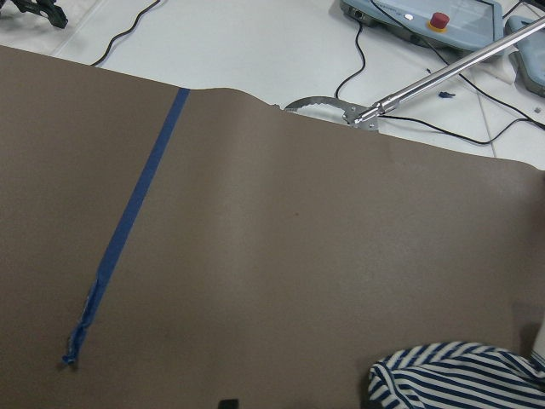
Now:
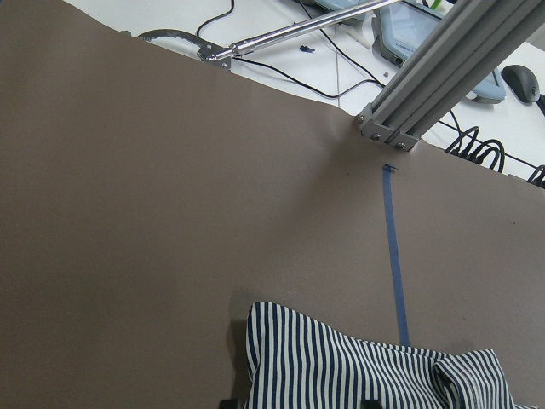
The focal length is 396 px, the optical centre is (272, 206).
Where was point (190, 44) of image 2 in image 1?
[333, 108]
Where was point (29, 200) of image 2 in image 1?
[244, 304]
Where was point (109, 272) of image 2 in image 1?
[334, 384]
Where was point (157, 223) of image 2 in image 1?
[369, 321]
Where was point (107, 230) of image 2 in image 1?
[322, 333]
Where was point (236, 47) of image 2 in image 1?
[380, 105]
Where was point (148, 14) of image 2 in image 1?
[288, 83]
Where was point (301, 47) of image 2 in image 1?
[440, 93]
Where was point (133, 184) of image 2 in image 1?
[336, 277]
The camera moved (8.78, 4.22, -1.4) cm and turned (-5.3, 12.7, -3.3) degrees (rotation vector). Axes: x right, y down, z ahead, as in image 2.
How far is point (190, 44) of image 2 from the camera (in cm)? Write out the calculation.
In image 1: (333, 108)
Lens distortion: small
Without the rotation = (333, 108) rotated by (5.3, -12.7, 3.3) degrees = (252, 71)
Disparity in x = 252 − 190 = 62 px
Pixels from centre = 252 − 272 = -20 px
Depth = (focal length × move right − pixels from centre × move ahead) / disparity = (396 × 8.78 − (-20) × (-1.4)) / 62 = (3476.88 − 28) / 62 = 3448.88 / 62 = 55.6 cm
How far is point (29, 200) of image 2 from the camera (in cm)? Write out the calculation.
In image 1: (244, 304)
Lens distortion: small
Without the rotation = (244, 304) rotated by (5.3, -12.7, 3.3) degrees = (149, 265)
Disparity in x = 149 − 29 = 120 px
Pixels from centre = 149 − 272 = -123 px
Depth = (focal length × move right − pixels from centre × move ahead) / disparity = (396 × 8.78 − (-123) × (-1.4)) / 120 = (3476.88 − 172.2) / 120 = 3304.68 / 120 = 27.5 cm
